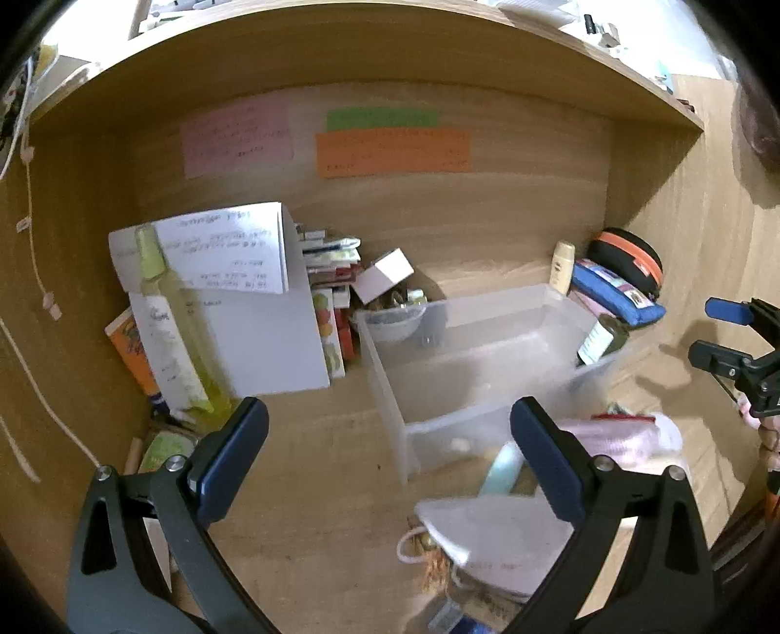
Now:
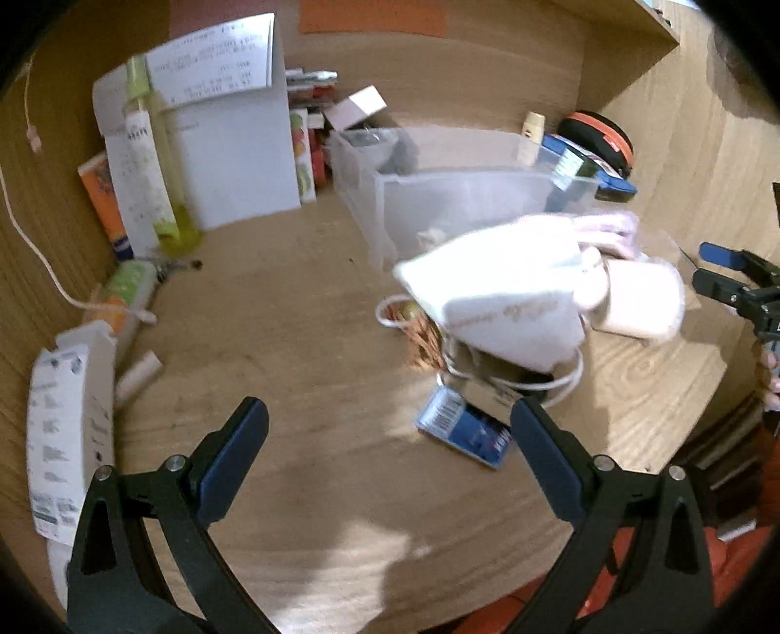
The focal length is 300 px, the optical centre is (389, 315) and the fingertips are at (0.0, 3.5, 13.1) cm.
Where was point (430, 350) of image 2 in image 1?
[440, 575]
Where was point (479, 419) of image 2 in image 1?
[474, 624]
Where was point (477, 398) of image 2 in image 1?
[474, 610]
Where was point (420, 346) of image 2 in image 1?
[432, 575]
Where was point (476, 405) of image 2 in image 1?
[472, 616]
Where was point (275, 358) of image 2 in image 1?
[310, 562]
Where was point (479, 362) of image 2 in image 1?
[480, 583]
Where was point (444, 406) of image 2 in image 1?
[447, 615]
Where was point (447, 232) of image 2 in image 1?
[470, 440]
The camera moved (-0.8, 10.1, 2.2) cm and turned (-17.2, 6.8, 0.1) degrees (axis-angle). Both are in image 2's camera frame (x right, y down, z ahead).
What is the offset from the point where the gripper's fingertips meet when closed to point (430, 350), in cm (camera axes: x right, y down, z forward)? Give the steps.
In image 1: (440, 575)
Lens distortion: too large to triangulate
Estimated depth: about 16.3 cm
Right of the camera = (x - centre x) * depth / focal length = (430 - 389) * 16.3 / 300 = 2.2 cm
Down from the camera = (y - centre y) * depth / focal length = (350 - 315) * 16.3 / 300 = 1.9 cm
From the fingertips = (right, down, depth) - fingertips = (2.2, 1.9, 16.3) - (0.0, 3.5, 13.1) = (2.2, -1.6, 3.2) cm
Between the fingers? no
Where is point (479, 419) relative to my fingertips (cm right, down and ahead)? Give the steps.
In image 1: (474, 624)
Lens distortion: too large to triangulate
Estimated depth: about 14.0 cm
Right of the camera: about 4.5 cm
Down from the camera: about 5.2 cm
From the fingertips = (right, down, depth) - fingertips = (4.5, 5.2, 14.0) - (0.0, 3.5, 13.1) = (4.5, 1.7, 0.9) cm
Between the fingers? no
